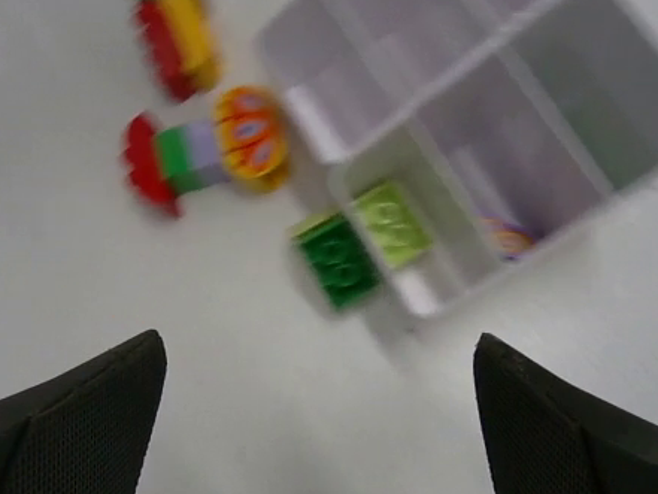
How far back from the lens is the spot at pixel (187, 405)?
35.9cm
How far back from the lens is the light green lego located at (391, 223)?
35.6cm
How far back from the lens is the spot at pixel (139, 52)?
42.7cm
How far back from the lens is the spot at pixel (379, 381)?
35.5cm
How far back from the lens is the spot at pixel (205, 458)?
35.0cm
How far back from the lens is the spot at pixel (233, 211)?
39.1cm
